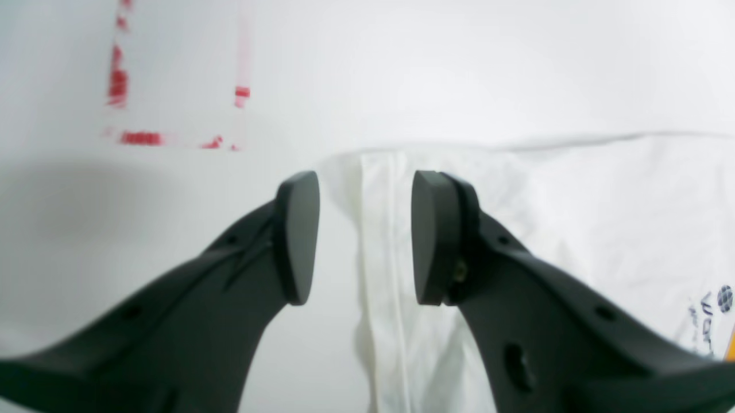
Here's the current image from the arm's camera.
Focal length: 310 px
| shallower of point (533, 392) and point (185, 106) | Point (533, 392). |
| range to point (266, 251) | 8.3 cm. |
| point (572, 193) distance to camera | 22.2 cm. |
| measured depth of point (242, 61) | 20.6 cm. |
